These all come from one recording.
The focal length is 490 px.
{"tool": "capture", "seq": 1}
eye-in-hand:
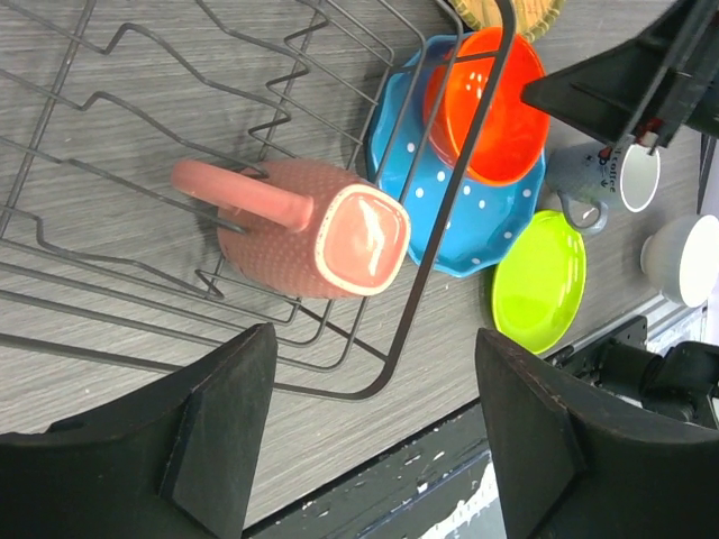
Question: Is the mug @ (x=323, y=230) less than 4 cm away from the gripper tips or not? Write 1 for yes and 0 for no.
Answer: 0

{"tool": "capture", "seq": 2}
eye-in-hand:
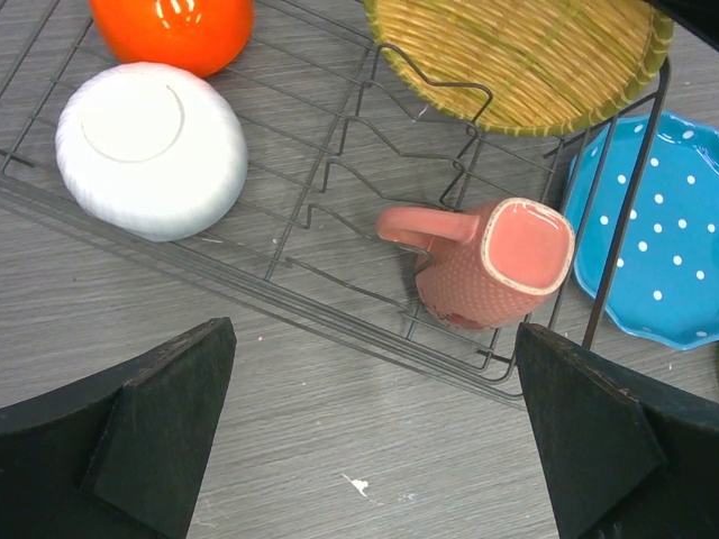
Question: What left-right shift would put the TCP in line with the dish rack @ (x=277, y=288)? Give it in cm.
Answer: 7.3 cm left

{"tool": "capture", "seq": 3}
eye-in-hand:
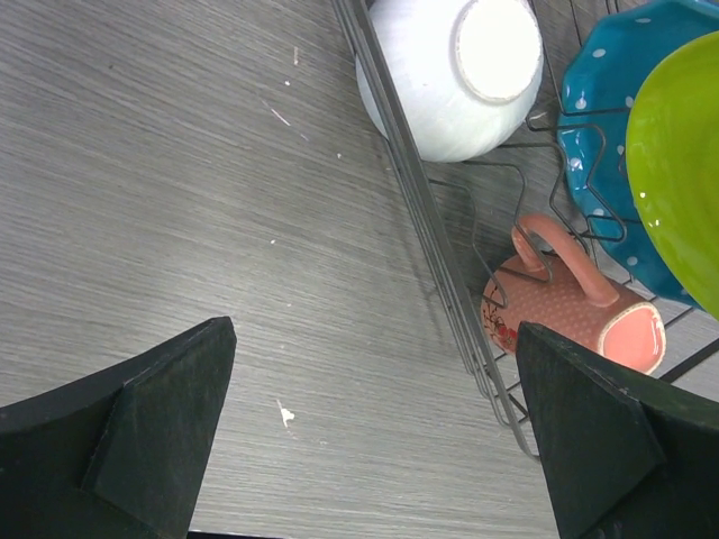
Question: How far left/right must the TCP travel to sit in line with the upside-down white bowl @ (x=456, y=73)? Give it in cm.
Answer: 4.3 cm right

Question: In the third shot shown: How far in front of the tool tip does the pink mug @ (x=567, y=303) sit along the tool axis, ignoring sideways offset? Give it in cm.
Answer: 9.2 cm

